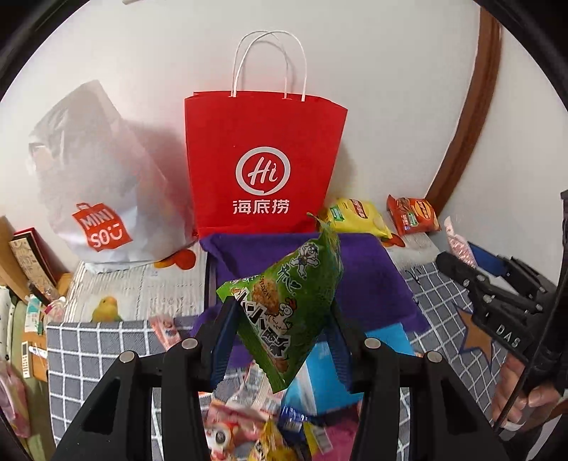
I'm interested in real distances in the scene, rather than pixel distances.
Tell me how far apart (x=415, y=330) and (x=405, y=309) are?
0.048 metres

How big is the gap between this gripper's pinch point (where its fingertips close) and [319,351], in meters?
0.138

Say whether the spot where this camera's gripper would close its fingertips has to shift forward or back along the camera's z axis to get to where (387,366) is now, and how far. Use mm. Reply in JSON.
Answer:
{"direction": "back", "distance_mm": 70}

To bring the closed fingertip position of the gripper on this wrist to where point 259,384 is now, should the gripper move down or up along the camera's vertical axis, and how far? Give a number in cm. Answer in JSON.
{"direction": "down", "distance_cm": 13.1}

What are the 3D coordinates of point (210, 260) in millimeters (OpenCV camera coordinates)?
(-114, 24, 349)

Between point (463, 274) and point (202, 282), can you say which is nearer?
point (463, 274)

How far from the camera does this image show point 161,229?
319 millimetres

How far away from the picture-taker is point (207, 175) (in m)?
0.300

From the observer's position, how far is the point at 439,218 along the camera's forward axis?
590 mm

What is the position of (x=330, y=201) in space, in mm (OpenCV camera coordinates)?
(114, -100, 477)

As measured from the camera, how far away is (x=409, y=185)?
54.9 cm

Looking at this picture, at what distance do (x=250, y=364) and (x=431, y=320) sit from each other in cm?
33.6

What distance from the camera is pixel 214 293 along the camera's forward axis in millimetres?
318

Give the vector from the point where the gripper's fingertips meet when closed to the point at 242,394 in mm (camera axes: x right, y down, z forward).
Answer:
(-43, 140, 82)

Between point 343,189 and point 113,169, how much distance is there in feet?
1.583

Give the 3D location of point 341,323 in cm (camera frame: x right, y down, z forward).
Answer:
(2.7, 3.4, 8.9)

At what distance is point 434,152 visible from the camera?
474 millimetres

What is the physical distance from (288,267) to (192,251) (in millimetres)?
340

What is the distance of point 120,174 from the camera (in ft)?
0.697

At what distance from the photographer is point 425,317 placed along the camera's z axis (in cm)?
31.6

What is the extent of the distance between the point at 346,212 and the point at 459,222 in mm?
419

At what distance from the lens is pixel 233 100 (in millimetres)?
228

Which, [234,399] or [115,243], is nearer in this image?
[234,399]

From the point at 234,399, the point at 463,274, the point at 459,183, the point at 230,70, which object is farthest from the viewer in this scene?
the point at 459,183

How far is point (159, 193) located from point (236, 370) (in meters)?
0.281

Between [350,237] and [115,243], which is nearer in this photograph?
[115,243]

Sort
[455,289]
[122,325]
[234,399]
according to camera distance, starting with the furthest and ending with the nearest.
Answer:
[455,289], [122,325], [234,399]
